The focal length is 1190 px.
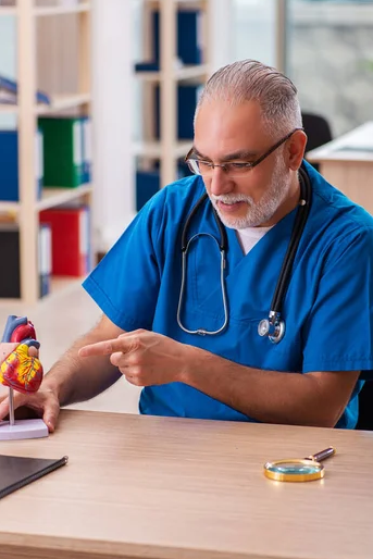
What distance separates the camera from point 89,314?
5254 millimetres

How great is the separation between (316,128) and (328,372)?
333 centimetres

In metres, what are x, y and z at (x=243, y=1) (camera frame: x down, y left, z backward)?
(-1.85, -0.38, -7.93)

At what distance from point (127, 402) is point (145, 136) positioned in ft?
11.5

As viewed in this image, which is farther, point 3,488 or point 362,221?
point 362,221

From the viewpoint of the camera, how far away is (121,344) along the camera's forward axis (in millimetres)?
1785

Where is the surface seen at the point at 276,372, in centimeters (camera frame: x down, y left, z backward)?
(15, -15, -193)

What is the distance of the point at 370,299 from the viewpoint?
1932 mm

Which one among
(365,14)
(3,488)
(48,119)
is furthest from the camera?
(365,14)

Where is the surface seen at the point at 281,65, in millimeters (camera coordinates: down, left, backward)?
(-1419, -628, -7923)

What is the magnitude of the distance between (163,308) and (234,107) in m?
0.40

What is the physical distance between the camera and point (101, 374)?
6.95ft

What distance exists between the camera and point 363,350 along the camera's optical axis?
6.25ft

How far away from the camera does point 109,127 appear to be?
642cm

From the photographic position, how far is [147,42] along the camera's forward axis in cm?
698

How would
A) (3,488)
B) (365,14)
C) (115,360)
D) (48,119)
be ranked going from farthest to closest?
(365,14)
(48,119)
(115,360)
(3,488)

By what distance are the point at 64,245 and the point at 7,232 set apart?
1.92ft

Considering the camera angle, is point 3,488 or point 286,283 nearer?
point 3,488

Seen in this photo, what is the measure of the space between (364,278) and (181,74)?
5.05 meters

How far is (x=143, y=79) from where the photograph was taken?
6.98 meters

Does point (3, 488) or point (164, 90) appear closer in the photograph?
point (3, 488)

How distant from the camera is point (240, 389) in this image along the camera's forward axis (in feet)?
6.24

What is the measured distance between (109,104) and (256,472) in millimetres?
4957
